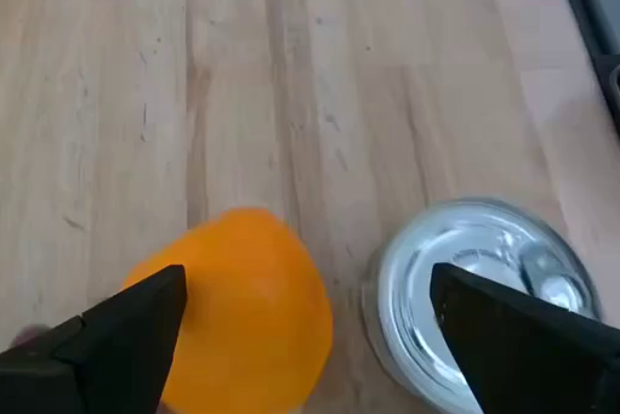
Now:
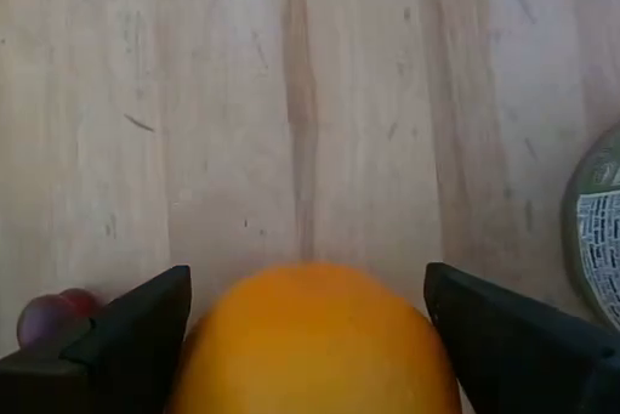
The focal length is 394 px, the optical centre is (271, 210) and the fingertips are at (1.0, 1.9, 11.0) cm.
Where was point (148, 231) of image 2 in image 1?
[69, 308]
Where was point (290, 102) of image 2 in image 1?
[189, 216]
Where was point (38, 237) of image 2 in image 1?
out of view
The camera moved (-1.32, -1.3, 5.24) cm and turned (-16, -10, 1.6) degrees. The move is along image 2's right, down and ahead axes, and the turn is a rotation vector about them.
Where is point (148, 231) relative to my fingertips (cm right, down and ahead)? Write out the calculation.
In image 1: (69, 308)
Lens distortion: small
Without the rotation = (69, 308) rotated by (16, 10, -1.6) degrees = (155, 197)
Parallax in y = 197 - 231 = -34 px
Pixels from centre = 197 - 210 = -13 px
Depth = (focal length * move down - pixels from centre * move ahead) / parallax = (394 * (-1.3) - (-13) * 5.24) / (-34) = (-512.2 - (-68.12)) / (-34) = -444.08 / (-34) = 13.1 cm
Right of the camera = (x - centre x) * depth / focal length = (148 - 271) * 13.1 / 394 = -4.1 cm
Down from the camera = (y - centre y) * depth / focal length = (231 - 210) * 13.1 / 394 = 0.7 cm
From the fingertips = (right, down, depth) - fingertips = (-4.1, 0.7, 13.1) - (1.0, 1.9, 11.0) = (-5.1, -1.2, 2.1) cm
Would the fingertips close on that exact spot? no
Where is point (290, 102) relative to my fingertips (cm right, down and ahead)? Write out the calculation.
In image 1: (189, 216)
Lens distortion: small
Without the rotation = (189, 216) rotated by (16, 10, -1.6) degrees = (256, 106)
Parallax in x = 256 - 290 = -34 px
Pixels from centre = 256 - 271 = -15 px
Depth = (focal length * move right - pixels from centre * move ahead) / parallax = (394 * (-1.32) - (-15) * 5.24) / (-34) = (-520.08 - (-78.6)) / (-34) = -441.48 / (-34) = 13.0 cm
Right of the camera = (x - centre x) * depth / focal length = (290 - 271) * 13.0 / 394 = 0.6 cm
Down from the camera = (y - centre y) * depth / focal length = (102 - 210) * 13.0 / 394 = -3.6 cm
From the fingertips = (right, down, depth) - fingertips = (0.6, -3.6, 13.0) - (1.0, 1.9, 11.0) = (-0.4, -5.5, 2.0) cm
Would the fingertips close on that exact spot? no
